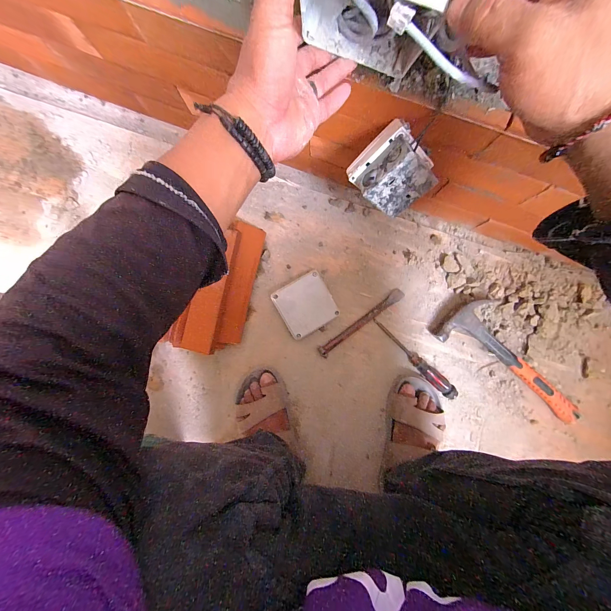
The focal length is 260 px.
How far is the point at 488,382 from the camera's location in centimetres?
52.2

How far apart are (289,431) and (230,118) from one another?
1.648 feet

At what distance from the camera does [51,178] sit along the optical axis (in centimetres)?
54.8

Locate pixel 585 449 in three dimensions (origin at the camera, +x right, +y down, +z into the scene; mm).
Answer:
(568, 292, 520)

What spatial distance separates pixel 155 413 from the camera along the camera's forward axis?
0.53m

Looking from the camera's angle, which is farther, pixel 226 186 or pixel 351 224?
pixel 351 224

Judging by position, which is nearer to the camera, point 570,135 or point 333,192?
point 570,135

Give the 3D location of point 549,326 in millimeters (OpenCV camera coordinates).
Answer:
(471, 40, 496)

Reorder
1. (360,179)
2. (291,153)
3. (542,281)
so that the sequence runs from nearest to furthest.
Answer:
(291,153) < (360,179) < (542,281)

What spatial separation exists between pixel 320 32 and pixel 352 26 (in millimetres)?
30

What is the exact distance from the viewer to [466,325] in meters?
0.49

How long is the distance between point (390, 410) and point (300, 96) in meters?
0.52

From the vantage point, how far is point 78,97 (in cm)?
53.6

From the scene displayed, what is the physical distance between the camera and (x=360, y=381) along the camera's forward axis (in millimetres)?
520

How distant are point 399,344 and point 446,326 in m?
0.09

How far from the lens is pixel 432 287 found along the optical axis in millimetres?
522

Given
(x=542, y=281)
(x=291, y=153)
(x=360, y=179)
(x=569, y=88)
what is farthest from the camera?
(x=542, y=281)

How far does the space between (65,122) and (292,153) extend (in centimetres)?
63.1

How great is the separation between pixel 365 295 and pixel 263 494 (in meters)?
0.37

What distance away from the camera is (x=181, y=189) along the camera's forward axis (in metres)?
0.18

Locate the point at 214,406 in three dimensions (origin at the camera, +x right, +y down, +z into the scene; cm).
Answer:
(-18.7, 20.9, 52.8)

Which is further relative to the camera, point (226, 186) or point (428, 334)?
point (428, 334)

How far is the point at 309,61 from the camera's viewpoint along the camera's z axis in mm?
251
